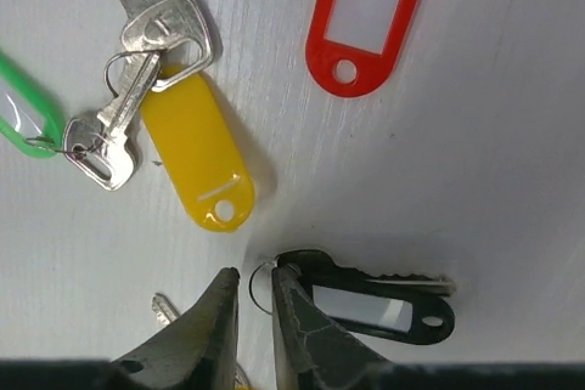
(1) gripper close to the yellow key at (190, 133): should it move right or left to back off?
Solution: right
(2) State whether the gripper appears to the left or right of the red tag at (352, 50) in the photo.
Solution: left
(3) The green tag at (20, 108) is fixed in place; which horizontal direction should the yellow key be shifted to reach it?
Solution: left
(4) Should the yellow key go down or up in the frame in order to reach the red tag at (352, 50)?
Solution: up
